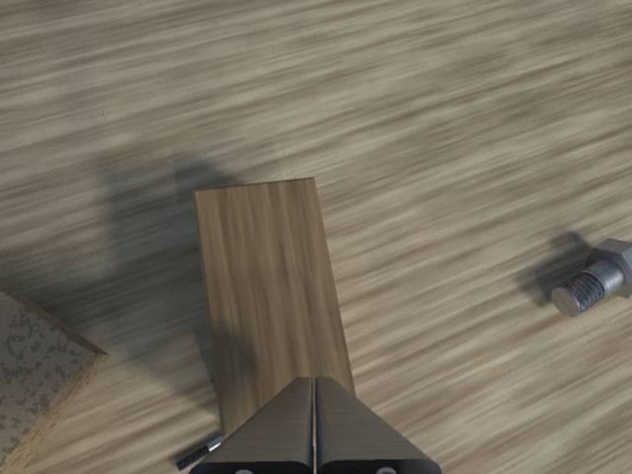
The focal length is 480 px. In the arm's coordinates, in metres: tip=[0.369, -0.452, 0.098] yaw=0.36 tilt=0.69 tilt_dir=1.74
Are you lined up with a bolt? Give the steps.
Bolt: pixel (198, 454)
Where the gripper would land if it went straight down: (302, 389)
Gap right in the image ~ -0.043 m
Gap up in the image ~ -0.032 m
Image right, in the arm's axes = (cos(yaw), sin(yaw)) = (cos(0.36), sin(0.36)) = (0.936, 0.352)
Image up, in the arm's axes = (-sin(yaw), cos(yaw)) = (-0.352, 0.936)
Move = gap right * image right + gap up * image up = -0.043 * (0.936, 0.352) + (-0.032) * (-0.352, 0.936) = (-0.029, -0.045) m
Target = tip + move = (0.369, -0.452) + (-0.029, -0.045) = (0.340, -0.497) m
Distance to move = sqrt((-0.029)**2 + (-0.045)**2) = 0.054 m
Lined up (within 0.02 m)? 0.054 >= 0.02, so no
